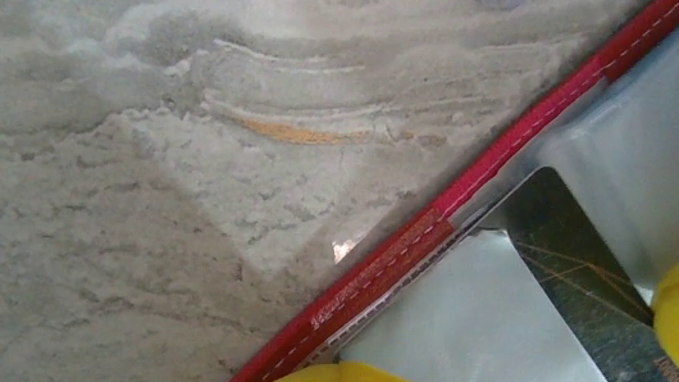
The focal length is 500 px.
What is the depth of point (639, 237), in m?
0.11
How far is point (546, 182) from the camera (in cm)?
9.8
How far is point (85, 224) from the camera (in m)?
0.07
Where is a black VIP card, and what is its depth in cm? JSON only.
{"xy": [559, 242], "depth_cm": 10.3}
